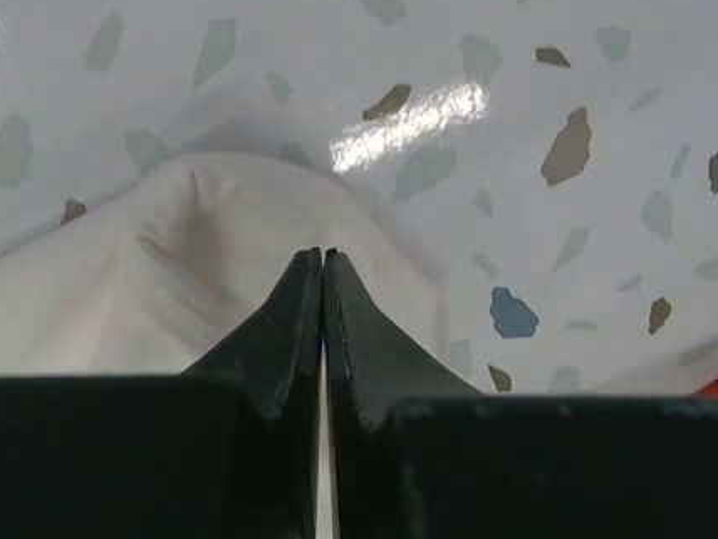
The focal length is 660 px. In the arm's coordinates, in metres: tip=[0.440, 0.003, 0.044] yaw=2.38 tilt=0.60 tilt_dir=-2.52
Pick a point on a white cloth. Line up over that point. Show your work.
White cloth: at (138, 286)
Spot straight below the gripper: (312, 230)
Offset right in the picture ~ -0.044 m
Offset up in the picture ~ -0.010 m
Picture right, in the arm's axes = (cos(yaw), sin(yaw)) = (cos(2.38), sin(2.38)) = (-0.724, 0.690)
Picture up, in the arm's axes = (-sin(yaw), cos(yaw)) = (-0.690, -0.724)
Move = offset right * picture right + offset up * picture up = -0.044 * (-0.724, 0.690) + (-0.010) * (-0.690, -0.724) = (0.039, -0.023) m
Target = tip + move = (0.440, 0.003) + (0.039, -0.023) = (0.479, -0.020) m
Length of the move = sqrt(0.039**2 + (-0.023)**2) = 0.045 m
Already lined up (within 0.02 m)? 0.045 >= 0.02, so no
